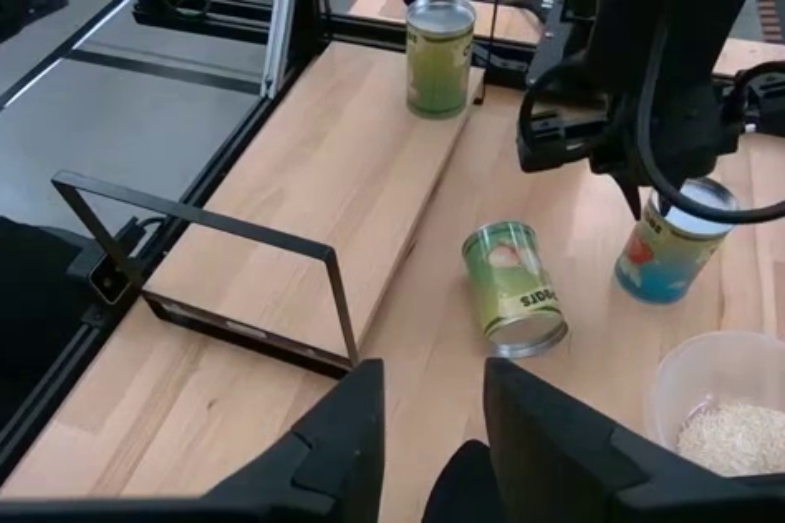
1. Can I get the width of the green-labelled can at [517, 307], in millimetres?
Close to 60 millimetres.
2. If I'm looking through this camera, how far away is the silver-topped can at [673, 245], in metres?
I'd say 0.426 metres.
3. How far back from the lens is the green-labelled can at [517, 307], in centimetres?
Its depth is about 41.4 centimetres.
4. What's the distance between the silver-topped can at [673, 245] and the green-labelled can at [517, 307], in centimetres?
approx 13.8 centimetres
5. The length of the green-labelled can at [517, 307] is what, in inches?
close to 4.6 inches
